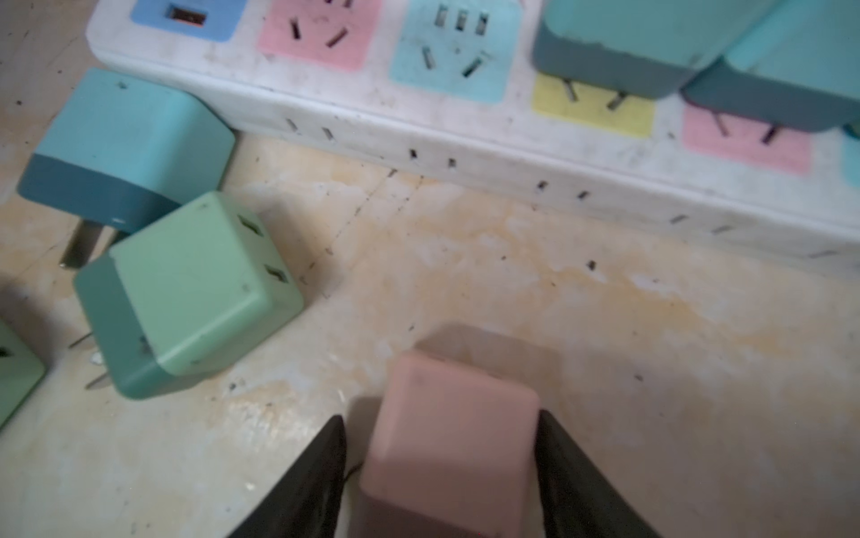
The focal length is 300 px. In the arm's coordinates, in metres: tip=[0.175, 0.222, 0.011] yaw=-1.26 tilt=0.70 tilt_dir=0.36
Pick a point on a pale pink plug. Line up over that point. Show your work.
Pale pink plug: at (454, 433)
Spot straight below the gripper: (435, 436)
Gap right in the picture ~ 0.005 m
Gap up in the picture ~ 0.007 m
Picture right, in the arm's axes = (cos(yaw), sin(yaw)) = (cos(-1.26), sin(-1.26)) = (0.306, -0.952)
Picture up, in the arm's axes = (-sin(yaw), cos(yaw)) = (0.952, 0.306)
Move = gap right * picture right + gap up * picture up = 0.005 * (0.306, -0.952) + 0.007 * (0.952, 0.306) = (0.008, -0.003) m
Target = tip + move = (0.175, 0.222) + (0.008, -0.003) = (0.183, 0.219) m
Length of the move = sqrt(0.008**2 + (-0.003)**2) = 0.009 m
Lined up before the move (within 0.02 m)? 0.009 < 0.02, so yes
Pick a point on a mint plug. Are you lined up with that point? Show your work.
Mint plug: at (195, 289)
Spot straight below the gripper: (435, 436)
Gap right in the picture ~ -0.065 m
Gap up in the picture ~ 0.039 m
Picture right, in the arm's axes = (cos(yaw), sin(yaw)) = (cos(-1.26), sin(-1.26)) = (0.306, -0.952)
Picture up, in the arm's axes = (-sin(yaw), cos(yaw)) = (0.952, 0.306)
Move = gap right * picture right + gap up * picture up = -0.065 * (0.306, -0.952) + 0.039 * (0.952, 0.306) = (0.017, 0.074) m
Target = tip + move = (0.175, 0.222) + (0.017, 0.074) = (0.192, 0.296) m
Length of the move = sqrt(0.017**2 + 0.074**2) = 0.076 m
Lined up (within 0.02 m)? 0.076 >= 0.02, so no
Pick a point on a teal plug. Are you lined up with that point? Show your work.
Teal plug: at (126, 141)
Spot straight below the gripper: (435, 436)
Gap right in the picture ~ -0.094 m
Gap up in the picture ~ 0.081 m
Picture right, in the arm's axes = (cos(yaw), sin(yaw)) = (cos(-1.26), sin(-1.26)) = (0.306, -0.952)
Picture up, in the arm's axes = (-sin(yaw), cos(yaw)) = (0.952, 0.306)
Move = gap right * picture right + gap up * picture up = -0.094 * (0.306, -0.952) + 0.081 * (0.952, 0.306) = (0.048, 0.114) m
Target = tip + move = (0.175, 0.222) + (0.048, 0.114) = (0.223, 0.336) m
Length of the move = sqrt(0.048**2 + 0.114**2) = 0.124 m
Lined up (within 0.02 m)? 0.124 >= 0.02, so no
